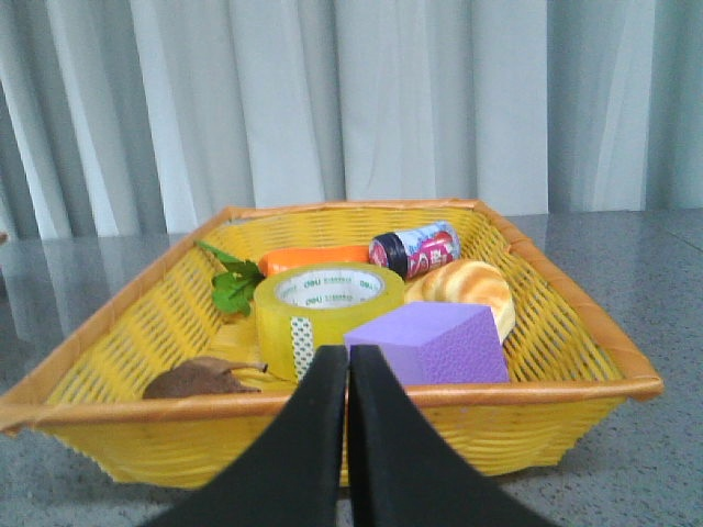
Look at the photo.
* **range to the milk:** Can't see any milk
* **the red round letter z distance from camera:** No red round letter in view
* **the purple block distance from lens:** 25.5 centimetres
